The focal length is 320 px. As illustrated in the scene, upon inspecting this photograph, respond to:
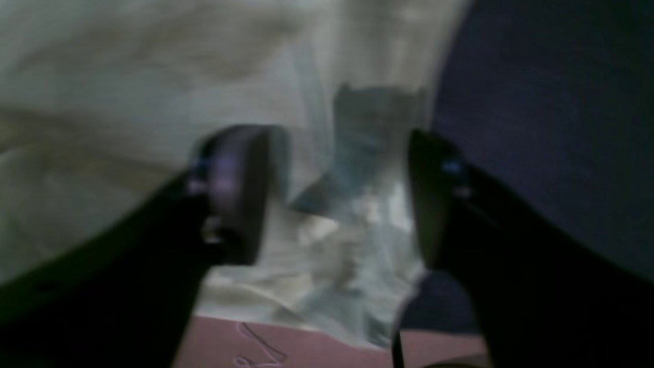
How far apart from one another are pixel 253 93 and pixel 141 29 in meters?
0.05

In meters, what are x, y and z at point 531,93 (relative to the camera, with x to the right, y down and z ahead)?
(0.088, -0.039, 0.135)

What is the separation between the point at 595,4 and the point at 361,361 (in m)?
0.22

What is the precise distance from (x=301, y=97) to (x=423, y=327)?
15.3 centimetres

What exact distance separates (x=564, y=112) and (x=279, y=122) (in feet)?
0.41

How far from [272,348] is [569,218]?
187mm

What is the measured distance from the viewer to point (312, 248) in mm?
171

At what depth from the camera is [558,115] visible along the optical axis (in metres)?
0.14

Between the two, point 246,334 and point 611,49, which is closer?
point 611,49

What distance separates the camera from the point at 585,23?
122mm

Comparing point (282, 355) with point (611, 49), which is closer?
point (611, 49)

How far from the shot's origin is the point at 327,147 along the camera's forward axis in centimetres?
14.7

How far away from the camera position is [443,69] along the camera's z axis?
0.13 m

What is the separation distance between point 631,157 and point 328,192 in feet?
0.47

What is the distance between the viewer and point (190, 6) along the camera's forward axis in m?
0.13

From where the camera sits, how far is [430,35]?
0.13m

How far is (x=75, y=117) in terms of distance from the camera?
151mm

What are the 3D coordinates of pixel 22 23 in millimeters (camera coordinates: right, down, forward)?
(-127, -67, 134)

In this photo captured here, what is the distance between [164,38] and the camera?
0.434 ft

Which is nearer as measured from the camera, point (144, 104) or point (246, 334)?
point (144, 104)

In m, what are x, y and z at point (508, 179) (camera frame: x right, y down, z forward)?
(0.087, -0.002, 0.153)
